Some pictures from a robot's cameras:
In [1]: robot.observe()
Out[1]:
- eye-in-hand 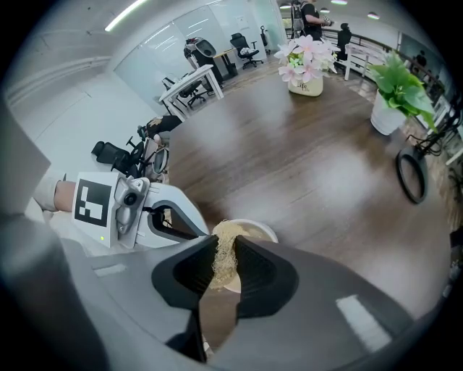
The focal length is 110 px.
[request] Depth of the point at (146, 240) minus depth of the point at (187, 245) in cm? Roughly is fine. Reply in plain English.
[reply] The point at (146, 240) is farther by 4 centimeters.
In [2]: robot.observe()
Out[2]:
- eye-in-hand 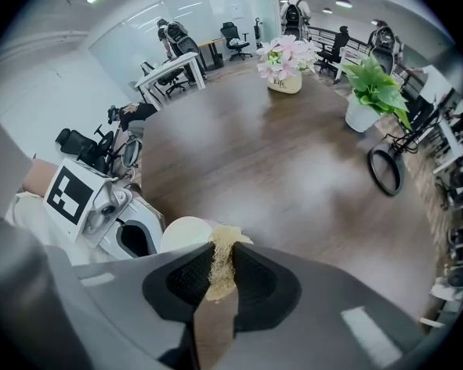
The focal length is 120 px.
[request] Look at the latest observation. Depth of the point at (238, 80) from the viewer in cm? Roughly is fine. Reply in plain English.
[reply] It's roughly 43 centimeters from the lens.
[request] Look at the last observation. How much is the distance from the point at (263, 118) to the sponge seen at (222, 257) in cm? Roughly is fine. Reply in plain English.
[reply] It comes to 34 centimeters.
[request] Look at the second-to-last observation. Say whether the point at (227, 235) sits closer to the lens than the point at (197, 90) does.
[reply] yes
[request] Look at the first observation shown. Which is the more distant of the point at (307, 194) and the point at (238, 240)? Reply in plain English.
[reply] It's the point at (307, 194).
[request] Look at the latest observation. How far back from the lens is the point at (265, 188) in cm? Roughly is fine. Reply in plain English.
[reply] The point at (265, 188) sits about 23 centimeters away.
